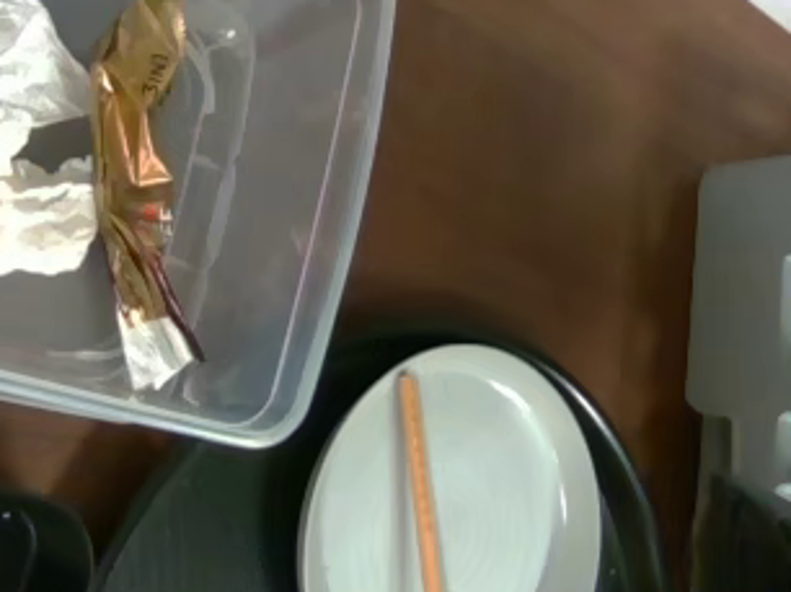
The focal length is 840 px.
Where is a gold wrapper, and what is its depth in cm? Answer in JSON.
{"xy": [143, 47], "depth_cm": 32.9}
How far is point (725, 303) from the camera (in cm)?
53.5
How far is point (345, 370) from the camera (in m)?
0.400
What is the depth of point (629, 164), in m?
0.542
